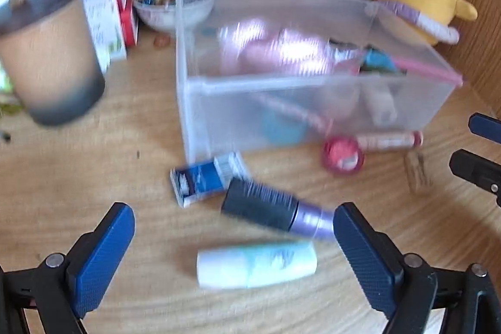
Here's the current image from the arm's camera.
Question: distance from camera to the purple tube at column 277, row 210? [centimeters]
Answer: 15.0

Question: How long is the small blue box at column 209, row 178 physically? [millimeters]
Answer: 54

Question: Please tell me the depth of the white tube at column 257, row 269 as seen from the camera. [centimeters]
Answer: 13.5

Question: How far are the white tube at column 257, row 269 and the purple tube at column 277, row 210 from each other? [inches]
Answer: 1.5

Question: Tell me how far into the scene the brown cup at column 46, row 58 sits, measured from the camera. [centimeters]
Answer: 15.3

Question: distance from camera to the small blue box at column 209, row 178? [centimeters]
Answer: 18.0

